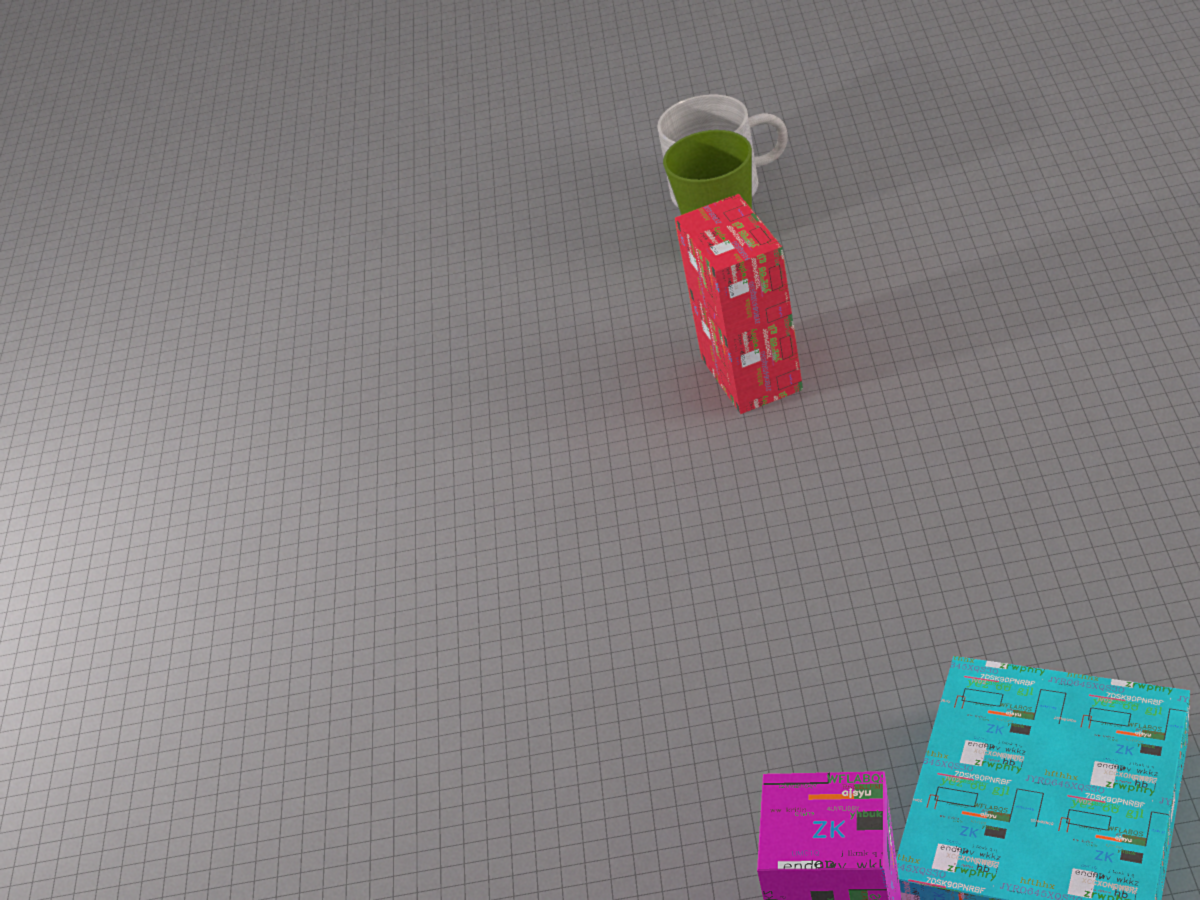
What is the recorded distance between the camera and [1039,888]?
117.4 cm

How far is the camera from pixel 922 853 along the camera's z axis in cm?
120.9

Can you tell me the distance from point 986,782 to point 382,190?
3.438 feet

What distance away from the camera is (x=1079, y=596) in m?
1.42

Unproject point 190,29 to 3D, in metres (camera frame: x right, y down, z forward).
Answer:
(-0.524, -0.538, 2.374)

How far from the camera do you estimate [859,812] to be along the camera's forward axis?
3.502ft

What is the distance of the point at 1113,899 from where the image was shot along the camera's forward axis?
1.16 metres

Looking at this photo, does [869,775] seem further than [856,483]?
No

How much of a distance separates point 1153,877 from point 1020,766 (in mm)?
117

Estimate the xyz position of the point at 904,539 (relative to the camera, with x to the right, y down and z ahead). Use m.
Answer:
(0.245, 0.072, 1.496)

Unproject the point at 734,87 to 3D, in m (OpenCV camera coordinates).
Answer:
(0.148, -0.398, 2.036)

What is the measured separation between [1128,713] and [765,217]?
0.74 meters

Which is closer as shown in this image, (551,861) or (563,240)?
(551,861)

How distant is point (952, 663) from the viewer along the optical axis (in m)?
1.32

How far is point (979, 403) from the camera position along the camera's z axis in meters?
1.60

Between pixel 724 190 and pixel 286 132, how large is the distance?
63.0 centimetres

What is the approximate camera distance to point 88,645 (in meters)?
1.58

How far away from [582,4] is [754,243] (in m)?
0.79

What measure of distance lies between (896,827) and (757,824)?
98 mm

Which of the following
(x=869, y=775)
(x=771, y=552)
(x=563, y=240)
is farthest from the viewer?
(x=563, y=240)

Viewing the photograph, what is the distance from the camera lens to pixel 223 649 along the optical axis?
5.073 feet

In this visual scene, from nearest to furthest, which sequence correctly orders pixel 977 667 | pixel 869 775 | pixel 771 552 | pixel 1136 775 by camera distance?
pixel 869 775 < pixel 1136 775 < pixel 977 667 < pixel 771 552
